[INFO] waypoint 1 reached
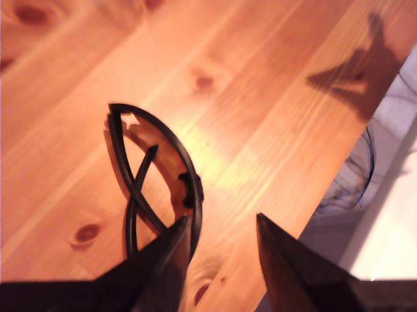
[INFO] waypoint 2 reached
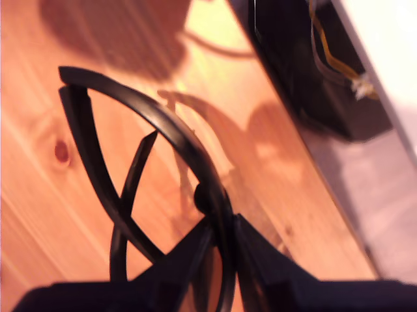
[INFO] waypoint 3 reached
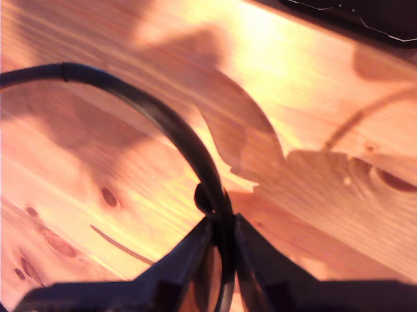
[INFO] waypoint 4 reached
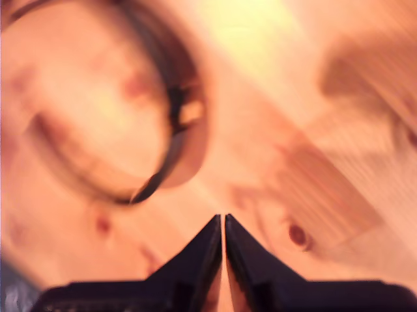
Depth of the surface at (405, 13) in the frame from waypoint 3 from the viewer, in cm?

10.9 centimetres

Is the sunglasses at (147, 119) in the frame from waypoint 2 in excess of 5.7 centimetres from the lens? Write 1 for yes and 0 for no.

1

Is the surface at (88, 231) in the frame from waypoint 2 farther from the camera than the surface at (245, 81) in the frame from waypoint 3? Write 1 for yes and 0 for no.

1

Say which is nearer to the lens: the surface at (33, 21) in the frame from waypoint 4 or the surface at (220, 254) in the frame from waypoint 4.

the surface at (220, 254) in the frame from waypoint 4

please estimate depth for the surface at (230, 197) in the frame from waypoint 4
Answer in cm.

21.2 centimetres

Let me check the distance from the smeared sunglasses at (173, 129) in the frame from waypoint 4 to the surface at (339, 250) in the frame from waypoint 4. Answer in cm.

14.2 centimetres

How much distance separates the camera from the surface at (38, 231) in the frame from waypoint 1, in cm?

21.6 centimetres

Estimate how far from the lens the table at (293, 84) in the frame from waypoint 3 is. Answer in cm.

13.4 centimetres

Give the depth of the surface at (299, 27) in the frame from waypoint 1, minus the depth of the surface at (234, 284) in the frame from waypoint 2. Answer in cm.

19.5 centimetres

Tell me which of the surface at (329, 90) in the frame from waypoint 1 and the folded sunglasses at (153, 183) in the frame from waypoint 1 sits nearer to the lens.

the folded sunglasses at (153, 183) in the frame from waypoint 1

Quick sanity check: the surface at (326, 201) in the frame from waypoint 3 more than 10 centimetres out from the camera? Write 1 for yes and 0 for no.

1

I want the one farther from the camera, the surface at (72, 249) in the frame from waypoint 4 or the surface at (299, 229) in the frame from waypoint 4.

the surface at (72, 249) in the frame from waypoint 4

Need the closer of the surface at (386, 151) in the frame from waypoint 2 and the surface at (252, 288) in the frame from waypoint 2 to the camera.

the surface at (252, 288) in the frame from waypoint 2

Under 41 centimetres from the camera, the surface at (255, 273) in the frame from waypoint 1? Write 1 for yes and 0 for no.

1

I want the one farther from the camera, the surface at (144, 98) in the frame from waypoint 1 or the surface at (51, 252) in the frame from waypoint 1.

the surface at (144, 98) in the frame from waypoint 1

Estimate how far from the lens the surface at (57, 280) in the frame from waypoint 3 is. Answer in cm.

29.7 centimetres

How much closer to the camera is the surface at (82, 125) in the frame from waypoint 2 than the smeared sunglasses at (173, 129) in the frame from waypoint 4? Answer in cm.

8.7 centimetres

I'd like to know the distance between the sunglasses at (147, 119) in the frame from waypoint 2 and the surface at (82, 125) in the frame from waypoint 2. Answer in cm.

2.9 centimetres

